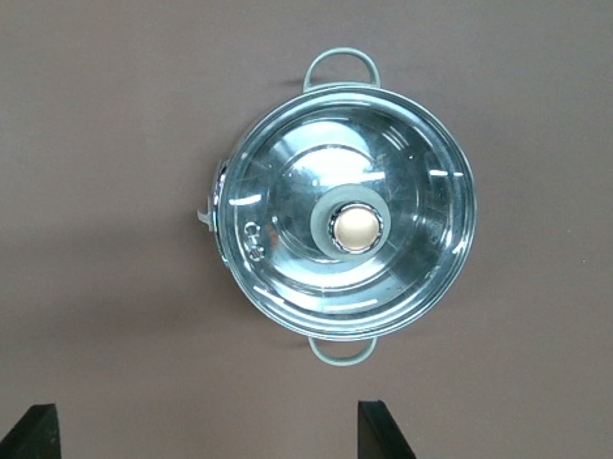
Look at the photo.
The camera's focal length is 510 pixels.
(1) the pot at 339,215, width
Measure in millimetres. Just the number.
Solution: 243
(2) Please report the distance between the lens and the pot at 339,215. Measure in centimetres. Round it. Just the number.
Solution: 43
